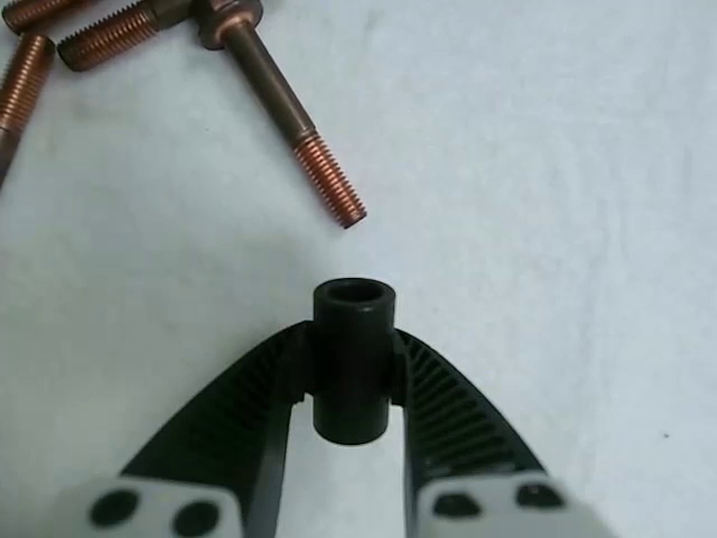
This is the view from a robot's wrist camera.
(1) Which is farther from the spot the photo was taken from, the surface at [630, 263] or the sleeve @ [352, 377]?
Solution: The surface at [630, 263]
(2) Give the depth of the surface at [318, 222] relative to the camera. Answer in centimetres.
Solution: Around 15.3 cm
(3) How far does the surface at [318, 222] sit from the sleeve @ [352, 377]? Answer in centimetres.
Solution: Around 5.3 cm
(4) Distance of the surface at [602, 481] relative to the surface at [101, 75]? Answer in centimetres.
Solution: Around 19.5 cm
(5) How far does the surface at [388, 452] lie from the point of view of this shot? Answer in centimetres.
Solution: Around 15.2 cm
(6) At what distance from the camera does the surface at [602, 481] appear? Answer in centimetres.
Solution: Around 15.6 cm
(7) Does the surface at [101, 75] lie beyond 8.3 cm of the camera? Yes or no?
Solution: Yes
(8) what depth is the surface at [536, 291] at
Answer in centimetres.
Solution: Around 15.7 cm
